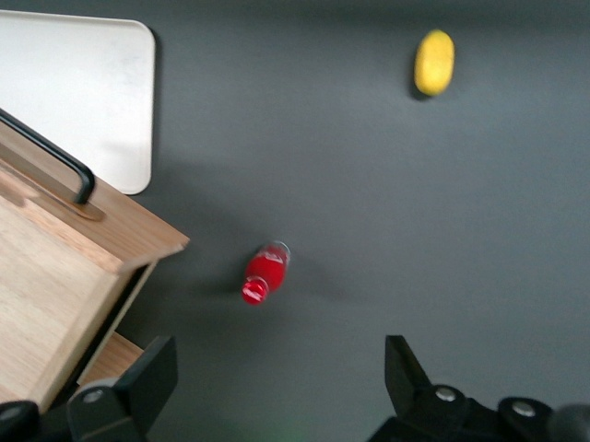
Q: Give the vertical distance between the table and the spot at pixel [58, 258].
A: Its height is 27.2 cm.
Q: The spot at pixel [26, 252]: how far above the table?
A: It's 26.9 cm up.
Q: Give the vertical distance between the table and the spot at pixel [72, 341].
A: It's 31.4 cm up.
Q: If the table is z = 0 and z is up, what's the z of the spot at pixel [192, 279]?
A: It's 0.0 cm up.
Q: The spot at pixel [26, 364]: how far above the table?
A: Its height is 27.4 cm.
